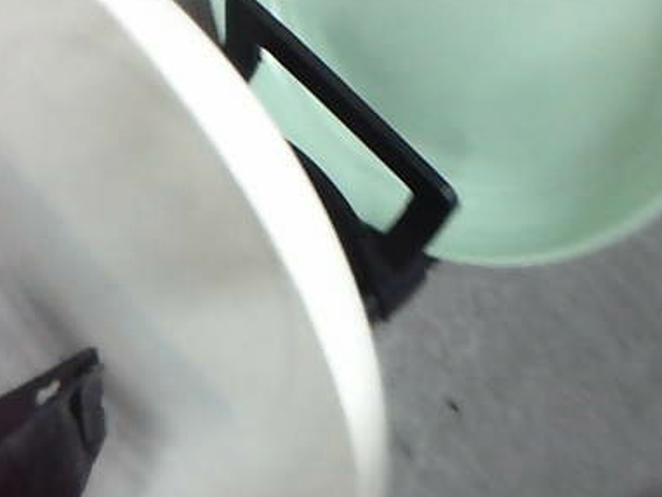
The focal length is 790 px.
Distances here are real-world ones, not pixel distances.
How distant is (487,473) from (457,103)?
142 mm

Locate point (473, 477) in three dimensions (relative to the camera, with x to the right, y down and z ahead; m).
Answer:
(0.055, 0.087, 0.306)

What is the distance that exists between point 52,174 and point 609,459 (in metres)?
0.229

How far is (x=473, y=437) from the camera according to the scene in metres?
0.310

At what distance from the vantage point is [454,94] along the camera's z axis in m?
0.288

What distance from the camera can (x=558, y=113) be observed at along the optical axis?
269 mm

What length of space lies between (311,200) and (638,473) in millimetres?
232

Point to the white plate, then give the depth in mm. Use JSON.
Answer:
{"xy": [52, 200], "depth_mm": 237}

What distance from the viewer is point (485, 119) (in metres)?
0.284

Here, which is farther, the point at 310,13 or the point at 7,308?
the point at 310,13

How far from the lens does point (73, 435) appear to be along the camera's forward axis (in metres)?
0.112

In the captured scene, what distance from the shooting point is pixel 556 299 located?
1.071ft

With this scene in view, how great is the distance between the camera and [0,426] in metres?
0.103

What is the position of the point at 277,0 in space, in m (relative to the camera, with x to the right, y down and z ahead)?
(-0.022, -0.100, 0.314)

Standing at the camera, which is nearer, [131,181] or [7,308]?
[131,181]

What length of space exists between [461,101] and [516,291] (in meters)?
0.087

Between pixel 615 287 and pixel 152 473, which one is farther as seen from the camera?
pixel 615 287

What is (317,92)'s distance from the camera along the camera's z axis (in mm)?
273
